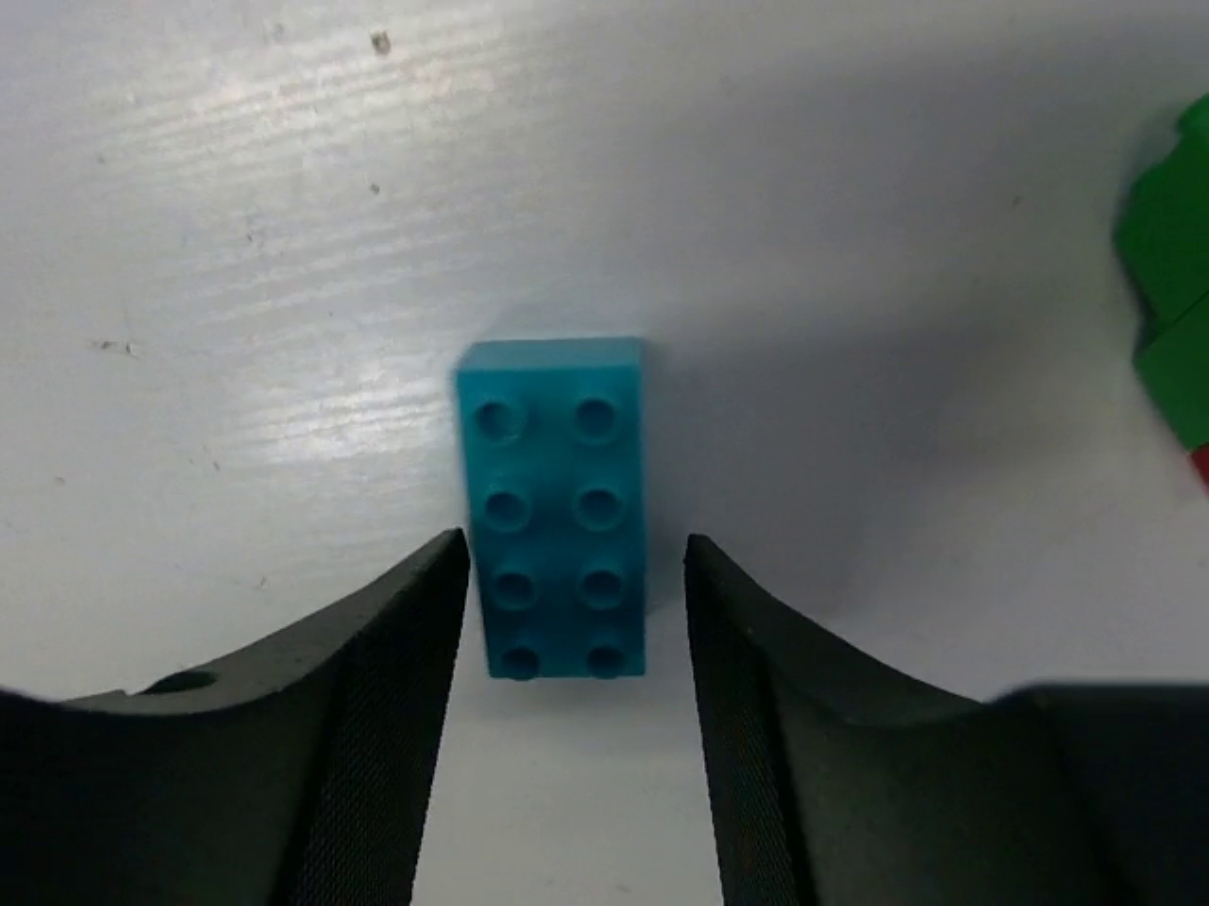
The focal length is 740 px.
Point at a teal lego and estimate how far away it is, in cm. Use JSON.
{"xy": [552, 506], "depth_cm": 12.4}
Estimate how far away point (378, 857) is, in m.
0.090
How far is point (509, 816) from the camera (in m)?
0.185
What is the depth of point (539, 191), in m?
0.127
